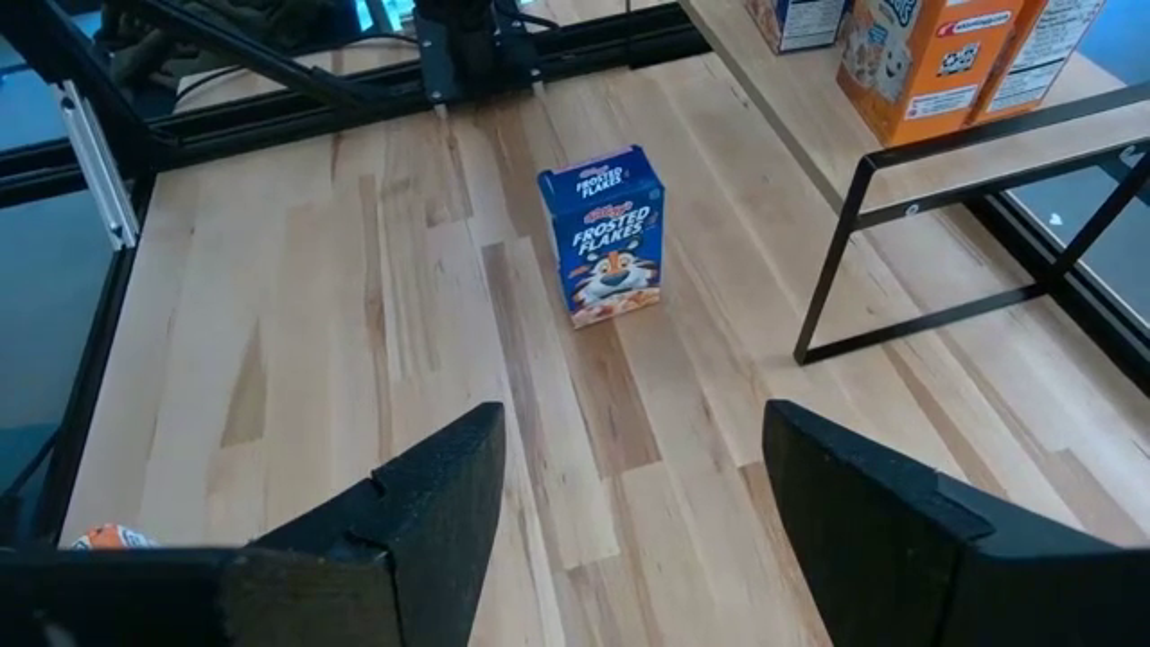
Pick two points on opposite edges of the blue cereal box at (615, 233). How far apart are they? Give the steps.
True size: about 7.5 cm
Endpoints: (555, 251), (662, 220)
Size in pixels = sqrt((662 - 555)^2 + (251 - 220)^2) = 111 px
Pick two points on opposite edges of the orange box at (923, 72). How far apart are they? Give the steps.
True size: about 8.1 cm
Endpoints: (840, 72), (989, 72)
Size in pixels = 989 - 840 = 149 px
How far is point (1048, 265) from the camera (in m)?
0.434
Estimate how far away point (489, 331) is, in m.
0.459
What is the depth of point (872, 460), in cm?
7.8
